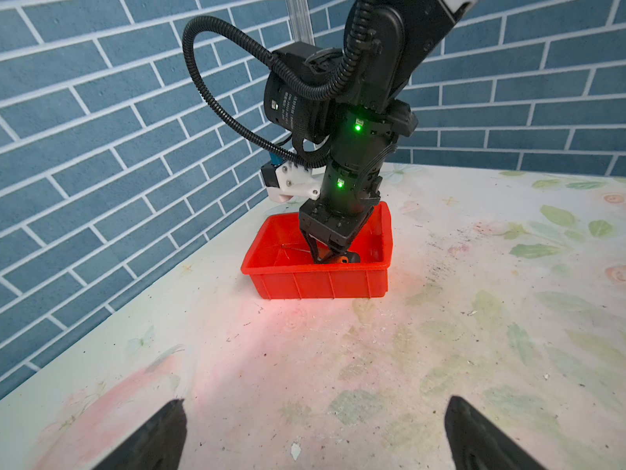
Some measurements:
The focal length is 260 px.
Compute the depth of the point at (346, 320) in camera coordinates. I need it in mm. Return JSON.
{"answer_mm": 321}

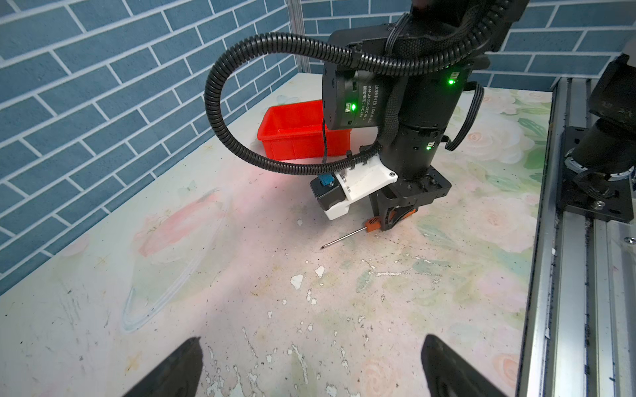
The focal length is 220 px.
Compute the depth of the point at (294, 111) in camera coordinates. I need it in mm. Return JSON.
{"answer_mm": 530}

